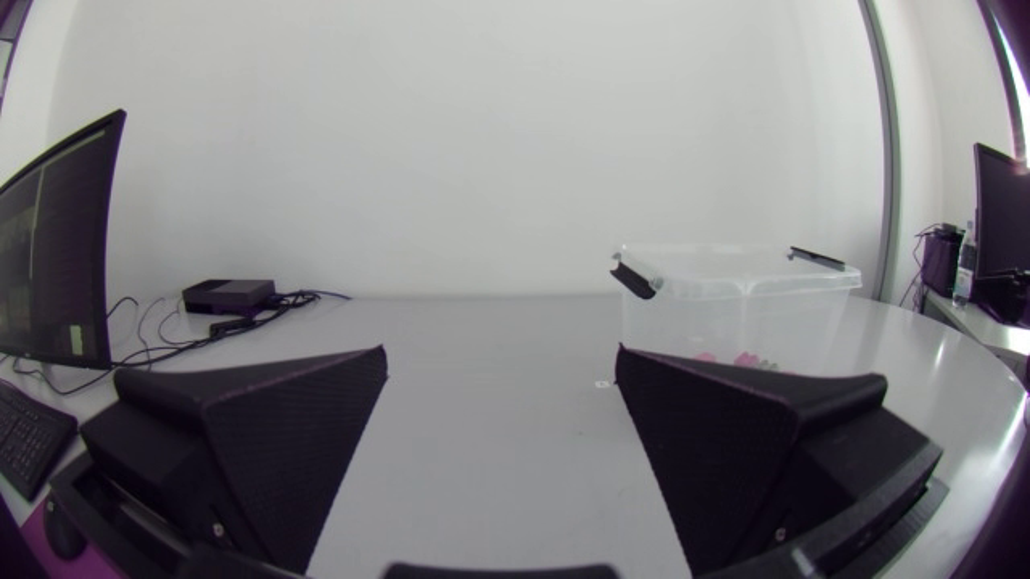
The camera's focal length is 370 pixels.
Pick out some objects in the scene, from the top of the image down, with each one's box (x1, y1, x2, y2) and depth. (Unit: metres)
clear plastic storage box: [613, 244, 861, 373]; 0.264 m
black cable: [116, 293, 319, 368]; 0.736 m

